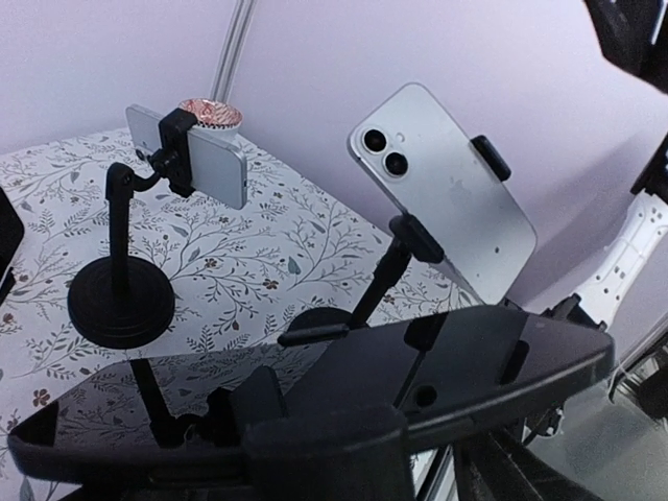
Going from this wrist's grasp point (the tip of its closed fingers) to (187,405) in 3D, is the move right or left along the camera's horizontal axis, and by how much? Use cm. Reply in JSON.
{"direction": "left", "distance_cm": 3.5}

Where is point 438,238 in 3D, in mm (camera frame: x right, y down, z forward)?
(64, -4, 205)

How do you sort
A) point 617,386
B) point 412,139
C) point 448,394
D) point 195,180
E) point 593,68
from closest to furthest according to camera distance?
point 448,394, point 412,139, point 195,180, point 593,68, point 617,386

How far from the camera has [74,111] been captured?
0.481m

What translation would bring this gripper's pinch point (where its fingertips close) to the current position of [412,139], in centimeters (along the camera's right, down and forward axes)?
(4.9, -11.5, 10.9)

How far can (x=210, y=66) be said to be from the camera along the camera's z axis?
0.682 metres

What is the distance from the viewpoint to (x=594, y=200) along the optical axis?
1.488 feet

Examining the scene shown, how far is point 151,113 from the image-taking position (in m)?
0.279

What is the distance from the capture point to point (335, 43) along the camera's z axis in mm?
584

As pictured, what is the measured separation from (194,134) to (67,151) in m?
0.369

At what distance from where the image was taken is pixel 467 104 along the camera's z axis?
511 mm

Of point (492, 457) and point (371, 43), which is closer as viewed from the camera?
point (492, 457)

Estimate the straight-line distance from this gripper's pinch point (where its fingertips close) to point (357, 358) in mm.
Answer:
22

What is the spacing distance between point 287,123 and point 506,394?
0.709m

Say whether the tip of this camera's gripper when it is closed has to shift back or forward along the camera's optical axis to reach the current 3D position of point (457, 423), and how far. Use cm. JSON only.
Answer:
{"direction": "back", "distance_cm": 3.7}

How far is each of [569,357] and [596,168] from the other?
0.537 m

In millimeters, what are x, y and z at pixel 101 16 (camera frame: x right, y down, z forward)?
(-374, -374, 413)

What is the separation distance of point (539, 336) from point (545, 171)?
512 mm

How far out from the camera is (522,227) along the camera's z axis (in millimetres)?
222

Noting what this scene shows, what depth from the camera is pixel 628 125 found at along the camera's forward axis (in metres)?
0.386

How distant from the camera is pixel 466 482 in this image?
0.078 m

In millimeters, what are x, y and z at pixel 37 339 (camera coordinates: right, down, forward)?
(-265, 85, 237)

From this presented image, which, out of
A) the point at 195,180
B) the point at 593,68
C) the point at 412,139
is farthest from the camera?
the point at 593,68

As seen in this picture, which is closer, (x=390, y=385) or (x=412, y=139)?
(x=390, y=385)

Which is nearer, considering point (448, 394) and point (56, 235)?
point (448, 394)

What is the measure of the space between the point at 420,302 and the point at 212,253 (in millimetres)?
291

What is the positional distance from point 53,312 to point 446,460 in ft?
1.355
